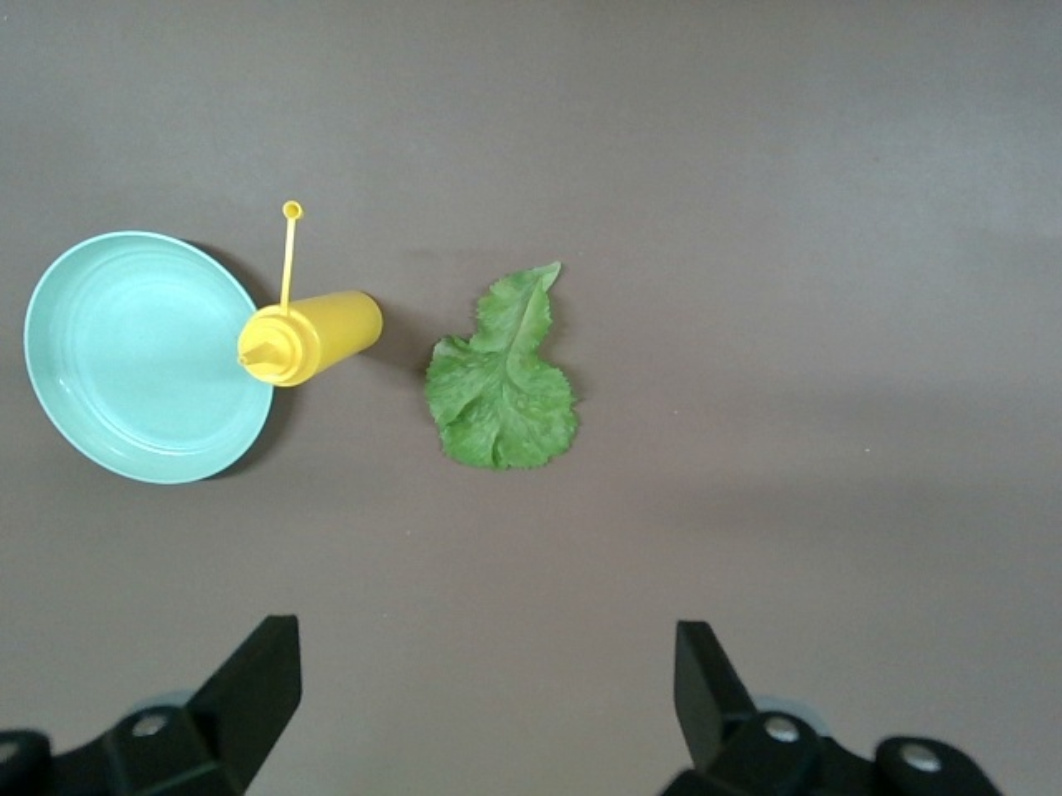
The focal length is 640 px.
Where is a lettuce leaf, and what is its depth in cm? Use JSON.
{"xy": [503, 390], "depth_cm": 50.4}
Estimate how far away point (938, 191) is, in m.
0.464
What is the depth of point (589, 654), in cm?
56.5
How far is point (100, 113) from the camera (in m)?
0.480
